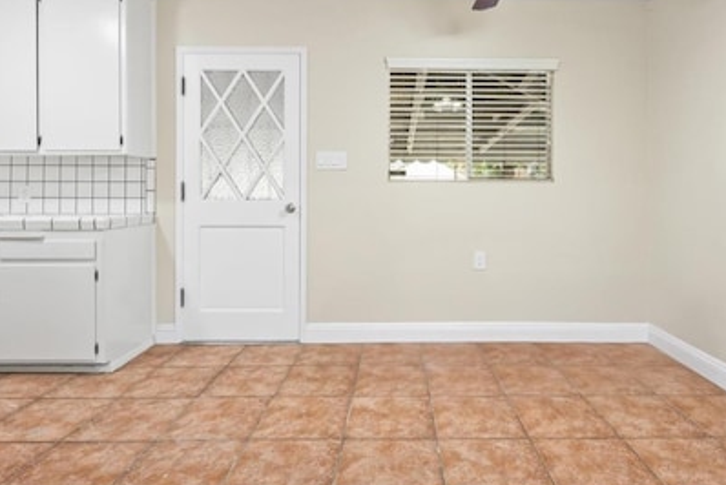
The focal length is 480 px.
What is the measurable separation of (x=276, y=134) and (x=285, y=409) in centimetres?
185

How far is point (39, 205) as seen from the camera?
11.3ft

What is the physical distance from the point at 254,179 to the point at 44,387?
65.2 inches

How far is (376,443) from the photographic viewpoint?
208cm

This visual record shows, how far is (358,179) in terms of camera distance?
337cm

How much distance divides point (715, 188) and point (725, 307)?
0.65 m

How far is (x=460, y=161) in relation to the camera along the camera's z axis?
3.32 meters

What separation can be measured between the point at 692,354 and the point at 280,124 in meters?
3.01

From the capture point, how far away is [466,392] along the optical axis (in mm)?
2571

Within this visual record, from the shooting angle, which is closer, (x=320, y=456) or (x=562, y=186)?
(x=320, y=456)

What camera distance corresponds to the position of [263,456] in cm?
202

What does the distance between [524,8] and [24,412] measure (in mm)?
3698

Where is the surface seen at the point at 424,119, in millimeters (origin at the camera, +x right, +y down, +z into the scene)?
(443, -881, 3302)

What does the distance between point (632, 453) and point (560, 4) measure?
280cm

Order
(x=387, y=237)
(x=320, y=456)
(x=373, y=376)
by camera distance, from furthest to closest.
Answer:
(x=387, y=237), (x=373, y=376), (x=320, y=456)

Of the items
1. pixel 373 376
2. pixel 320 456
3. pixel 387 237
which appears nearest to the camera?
pixel 320 456

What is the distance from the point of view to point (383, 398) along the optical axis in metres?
2.53

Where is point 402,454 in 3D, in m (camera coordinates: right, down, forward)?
(0.17, 0.83, 1.98)

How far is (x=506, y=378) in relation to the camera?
2.75 m

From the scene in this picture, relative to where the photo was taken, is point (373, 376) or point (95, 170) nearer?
point (373, 376)

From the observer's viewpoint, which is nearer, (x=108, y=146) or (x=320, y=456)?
(x=320, y=456)

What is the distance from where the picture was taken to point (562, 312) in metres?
3.35

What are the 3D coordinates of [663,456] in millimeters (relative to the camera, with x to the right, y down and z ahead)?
(1190, 837, 1881)
